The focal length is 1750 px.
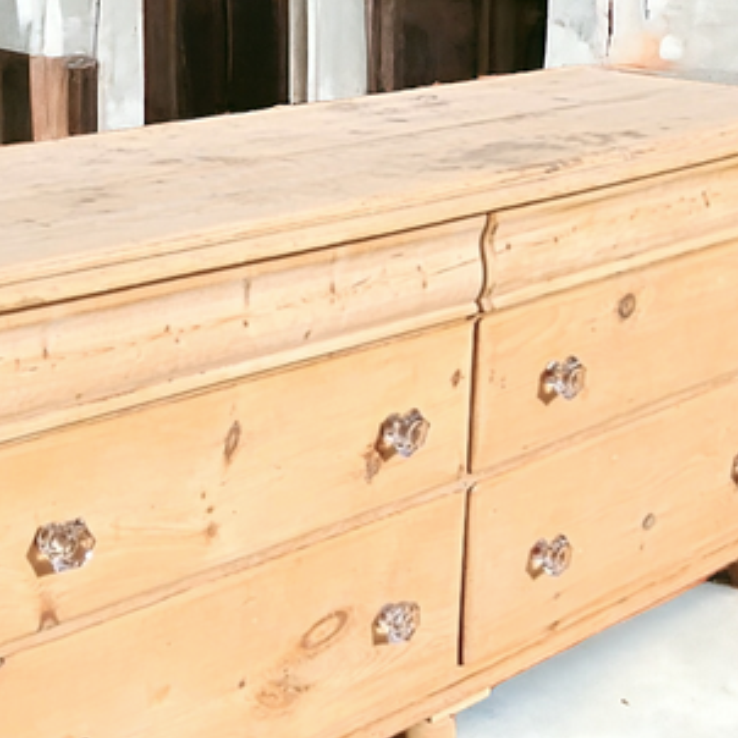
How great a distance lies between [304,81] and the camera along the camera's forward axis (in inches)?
226

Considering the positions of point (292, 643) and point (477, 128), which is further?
point (477, 128)

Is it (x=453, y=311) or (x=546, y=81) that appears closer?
(x=453, y=311)

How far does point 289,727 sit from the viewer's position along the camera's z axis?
242cm

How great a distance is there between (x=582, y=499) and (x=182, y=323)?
0.97 metres

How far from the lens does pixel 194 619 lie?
2.24 metres

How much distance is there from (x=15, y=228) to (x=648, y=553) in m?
1.41

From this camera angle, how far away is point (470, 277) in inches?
99.1

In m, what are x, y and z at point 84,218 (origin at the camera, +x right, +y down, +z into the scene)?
(-0.35, -0.18, 2.16)

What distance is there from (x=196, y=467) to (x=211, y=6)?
15.0ft

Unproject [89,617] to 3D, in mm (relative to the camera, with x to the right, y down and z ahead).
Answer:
(-340, 301, 2102)

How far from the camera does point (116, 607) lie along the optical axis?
2131mm

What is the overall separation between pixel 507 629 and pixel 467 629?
0.34ft

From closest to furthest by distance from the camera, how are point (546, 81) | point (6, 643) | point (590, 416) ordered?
point (6, 643) → point (590, 416) → point (546, 81)

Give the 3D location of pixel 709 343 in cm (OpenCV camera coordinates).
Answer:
(58, -4, 307)

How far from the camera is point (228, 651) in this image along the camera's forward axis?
7.54 ft

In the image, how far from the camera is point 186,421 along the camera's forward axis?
7.11ft

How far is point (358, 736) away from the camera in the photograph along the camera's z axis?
254cm

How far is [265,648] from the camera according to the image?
235cm

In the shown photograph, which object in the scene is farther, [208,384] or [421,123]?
[421,123]

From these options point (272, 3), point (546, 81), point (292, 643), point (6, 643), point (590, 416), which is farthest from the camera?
point (272, 3)

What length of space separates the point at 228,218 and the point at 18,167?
1.52 feet

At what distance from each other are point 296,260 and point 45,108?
3.15 meters
